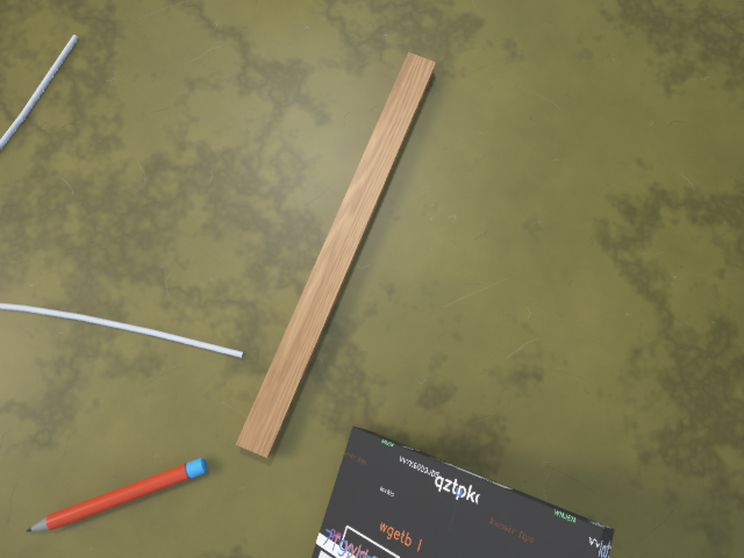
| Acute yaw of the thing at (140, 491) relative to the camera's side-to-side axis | 20 deg |
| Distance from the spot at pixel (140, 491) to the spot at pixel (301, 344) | 0.13 meters |
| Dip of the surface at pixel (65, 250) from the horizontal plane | 0 deg |
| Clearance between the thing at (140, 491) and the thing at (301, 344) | 0.02 meters |
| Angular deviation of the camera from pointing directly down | 11 deg |
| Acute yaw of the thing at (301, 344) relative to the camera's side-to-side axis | 68 deg |
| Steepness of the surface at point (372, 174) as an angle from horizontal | 0 deg |
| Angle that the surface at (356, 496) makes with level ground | 44 deg |
